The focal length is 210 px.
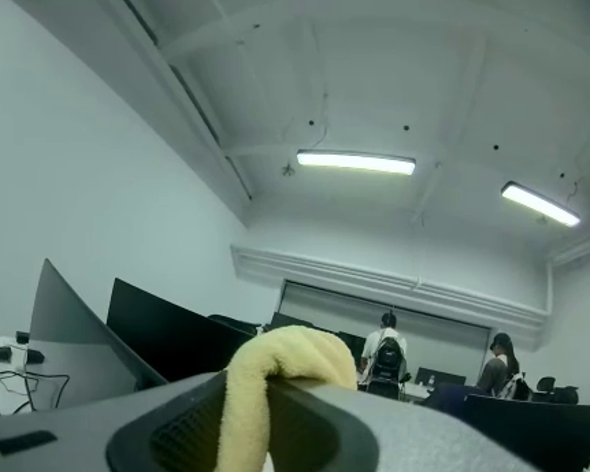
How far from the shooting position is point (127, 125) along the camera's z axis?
53.86 inches

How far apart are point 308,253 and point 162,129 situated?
267.2cm

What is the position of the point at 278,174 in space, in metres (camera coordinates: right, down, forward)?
(-0.251, -1.032, 3.461)

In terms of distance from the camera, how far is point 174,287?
6.705 ft

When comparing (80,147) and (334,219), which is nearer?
(80,147)

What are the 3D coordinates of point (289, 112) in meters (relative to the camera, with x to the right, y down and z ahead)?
(-0.015, -1.511, 2.440)

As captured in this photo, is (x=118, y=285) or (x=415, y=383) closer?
(x=118, y=285)

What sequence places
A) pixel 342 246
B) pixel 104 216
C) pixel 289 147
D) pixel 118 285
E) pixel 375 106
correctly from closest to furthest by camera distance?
pixel 118 285
pixel 104 216
pixel 375 106
pixel 289 147
pixel 342 246

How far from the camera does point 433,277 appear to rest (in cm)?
284.9

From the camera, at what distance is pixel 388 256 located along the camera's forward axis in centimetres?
309.5

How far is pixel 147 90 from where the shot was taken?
1.682 m

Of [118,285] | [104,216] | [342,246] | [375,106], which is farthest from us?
[342,246]

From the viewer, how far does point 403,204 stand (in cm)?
321.8

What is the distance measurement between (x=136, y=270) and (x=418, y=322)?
376.1 centimetres

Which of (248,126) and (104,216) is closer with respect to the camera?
(104,216)

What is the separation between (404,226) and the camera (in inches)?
126.39

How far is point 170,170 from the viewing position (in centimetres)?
192.2

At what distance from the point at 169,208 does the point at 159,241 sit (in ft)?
1.225

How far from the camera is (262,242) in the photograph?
359.0cm

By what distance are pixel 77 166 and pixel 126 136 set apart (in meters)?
0.542

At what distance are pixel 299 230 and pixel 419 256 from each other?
6.275 ft

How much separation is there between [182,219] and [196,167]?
2.822 ft

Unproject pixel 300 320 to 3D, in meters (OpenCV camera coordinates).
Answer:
(0.116, 1.250, 2.931)
